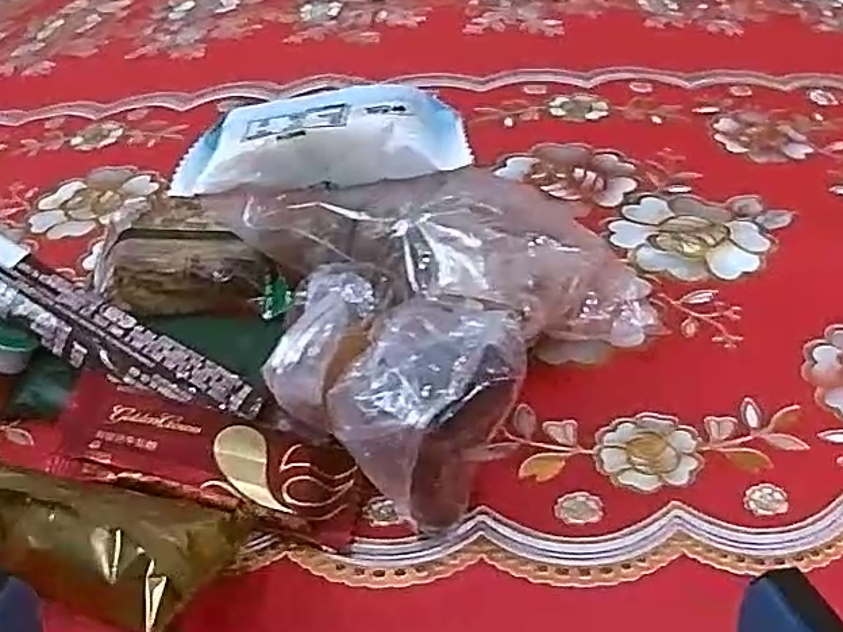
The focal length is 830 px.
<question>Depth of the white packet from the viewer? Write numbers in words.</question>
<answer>Twenty-four centimetres.</answer>
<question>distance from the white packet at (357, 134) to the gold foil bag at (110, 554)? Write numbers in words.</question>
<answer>Fourteen centimetres.</answer>
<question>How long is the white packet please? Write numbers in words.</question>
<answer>Nine centimetres.</answer>
